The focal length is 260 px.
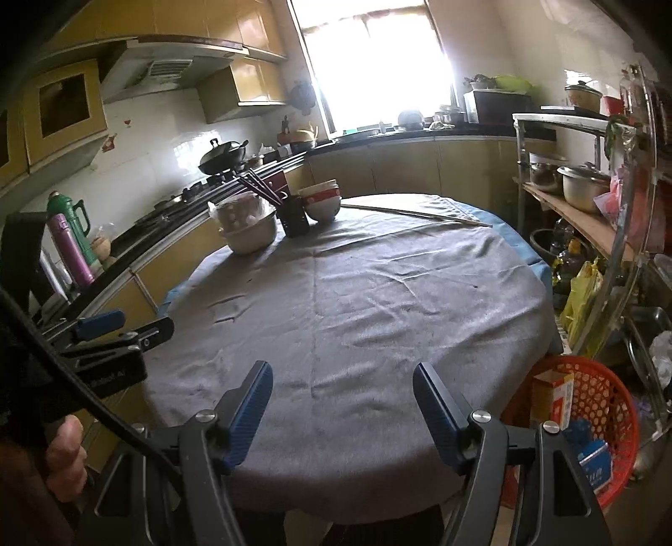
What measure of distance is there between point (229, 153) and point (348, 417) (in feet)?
4.51

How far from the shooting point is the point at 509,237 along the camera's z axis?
444mm

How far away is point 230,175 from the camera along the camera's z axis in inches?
44.03

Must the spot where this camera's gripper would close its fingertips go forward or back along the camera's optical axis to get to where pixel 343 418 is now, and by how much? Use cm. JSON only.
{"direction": "forward", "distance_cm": 11.9}

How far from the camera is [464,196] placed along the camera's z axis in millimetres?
1438

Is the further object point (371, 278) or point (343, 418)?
point (371, 278)

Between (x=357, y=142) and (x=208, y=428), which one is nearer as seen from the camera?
(x=208, y=428)

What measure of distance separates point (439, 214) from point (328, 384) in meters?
0.51

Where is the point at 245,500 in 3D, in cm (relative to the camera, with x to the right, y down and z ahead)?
(-10.5, 22.6, 20.6)

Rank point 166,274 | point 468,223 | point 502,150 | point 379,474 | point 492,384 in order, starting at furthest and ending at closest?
1. point 502,150
2. point 166,274
3. point 468,223
4. point 492,384
5. point 379,474

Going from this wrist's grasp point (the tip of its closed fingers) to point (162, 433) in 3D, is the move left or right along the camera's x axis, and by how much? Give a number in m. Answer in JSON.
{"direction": "left", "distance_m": 0.063}

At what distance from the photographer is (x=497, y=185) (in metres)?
1.30

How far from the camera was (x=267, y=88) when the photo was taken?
1457 mm

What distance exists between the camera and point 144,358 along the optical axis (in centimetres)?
40.7

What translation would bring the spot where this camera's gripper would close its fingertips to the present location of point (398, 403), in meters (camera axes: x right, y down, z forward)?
(0.060, 0.075, 0.118)

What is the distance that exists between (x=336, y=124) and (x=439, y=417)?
94.97 inches

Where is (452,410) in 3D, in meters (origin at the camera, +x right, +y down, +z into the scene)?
(0.040, 0.041, 0.080)

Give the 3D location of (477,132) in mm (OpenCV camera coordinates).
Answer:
(846, -1014, 1191)

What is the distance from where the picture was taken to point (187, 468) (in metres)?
0.05

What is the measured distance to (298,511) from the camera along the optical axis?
19.1 cm

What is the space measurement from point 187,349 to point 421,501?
0.43 m

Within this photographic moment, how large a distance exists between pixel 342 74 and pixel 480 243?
7.054 feet

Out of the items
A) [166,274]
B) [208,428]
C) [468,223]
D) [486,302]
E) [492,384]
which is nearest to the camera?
[208,428]

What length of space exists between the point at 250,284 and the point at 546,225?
1312 mm

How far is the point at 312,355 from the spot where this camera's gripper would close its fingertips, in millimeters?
210

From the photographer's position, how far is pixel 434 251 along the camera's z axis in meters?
0.47
